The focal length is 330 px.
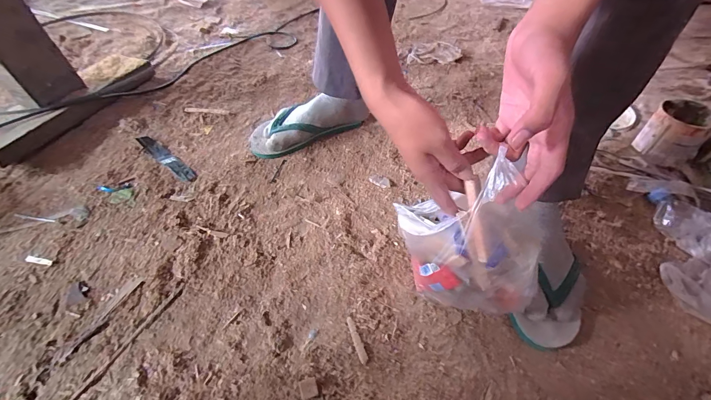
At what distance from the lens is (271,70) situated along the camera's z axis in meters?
0.943

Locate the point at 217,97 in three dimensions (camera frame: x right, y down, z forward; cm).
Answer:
(-36.0, -26.7, 85.2)

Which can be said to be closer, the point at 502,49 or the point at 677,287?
the point at 677,287

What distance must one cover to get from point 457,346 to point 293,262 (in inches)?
11.77

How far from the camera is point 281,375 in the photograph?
0.467m

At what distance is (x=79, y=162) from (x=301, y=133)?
0.474 meters

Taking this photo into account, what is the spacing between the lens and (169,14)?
1.166 meters

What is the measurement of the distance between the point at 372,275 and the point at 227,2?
121.4cm

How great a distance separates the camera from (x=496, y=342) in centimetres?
50.1

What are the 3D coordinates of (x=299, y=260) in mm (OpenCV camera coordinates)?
(-99, 107, 582)

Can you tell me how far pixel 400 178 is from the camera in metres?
0.705

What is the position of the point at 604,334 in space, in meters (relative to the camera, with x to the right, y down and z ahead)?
(0.386, 0.208, 0.507)

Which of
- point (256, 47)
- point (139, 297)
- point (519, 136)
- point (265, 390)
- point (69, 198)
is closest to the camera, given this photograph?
point (519, 136)

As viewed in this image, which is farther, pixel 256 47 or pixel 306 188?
pixel 256 47

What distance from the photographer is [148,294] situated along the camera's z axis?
1.757 ft

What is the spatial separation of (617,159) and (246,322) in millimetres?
845

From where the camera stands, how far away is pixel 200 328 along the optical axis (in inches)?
20.07

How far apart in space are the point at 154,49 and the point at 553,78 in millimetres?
1133

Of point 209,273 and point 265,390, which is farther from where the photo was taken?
point 209,273

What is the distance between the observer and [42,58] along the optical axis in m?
0.700

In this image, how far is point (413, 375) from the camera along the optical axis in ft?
1.541

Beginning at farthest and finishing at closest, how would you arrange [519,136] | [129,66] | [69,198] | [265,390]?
[129,66] > [69,198] > [265,390] > [519,136]

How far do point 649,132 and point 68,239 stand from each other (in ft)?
3.952
